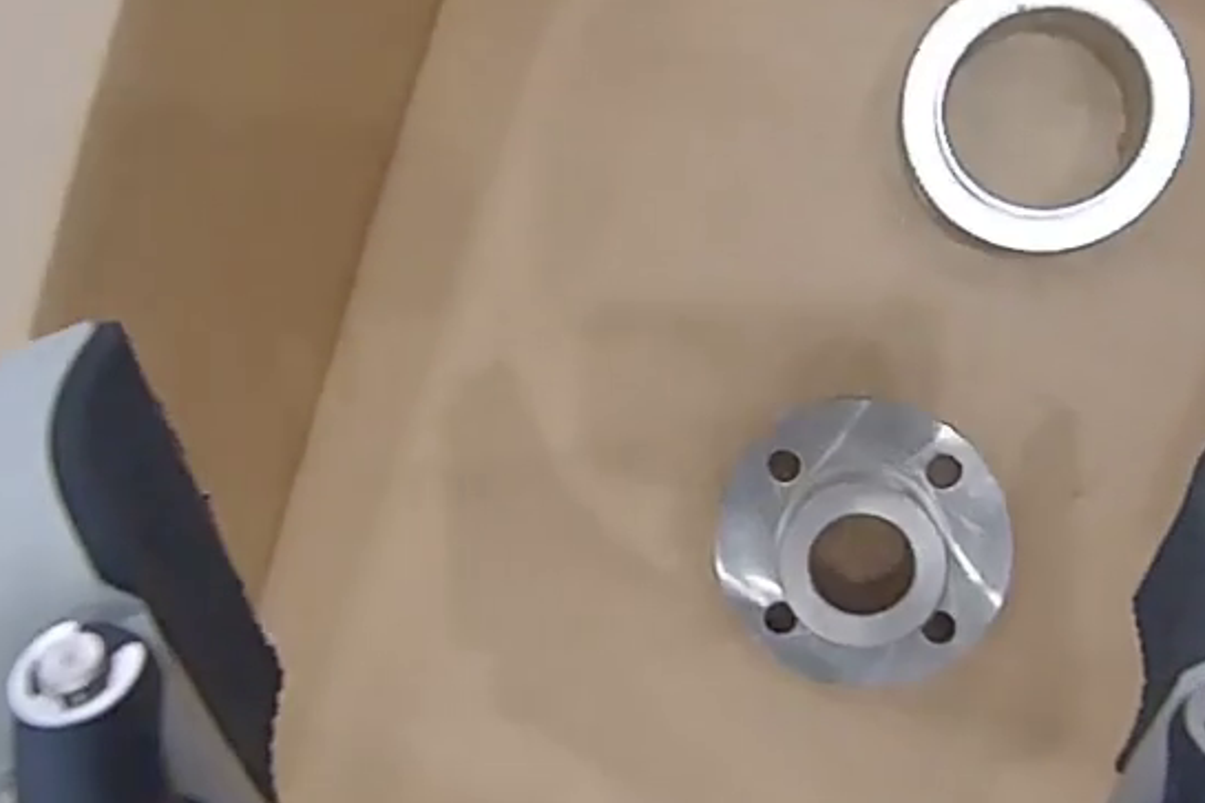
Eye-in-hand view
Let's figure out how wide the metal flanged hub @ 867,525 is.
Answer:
5.5 centimeters
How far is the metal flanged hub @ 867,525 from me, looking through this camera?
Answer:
20.6 centimeters
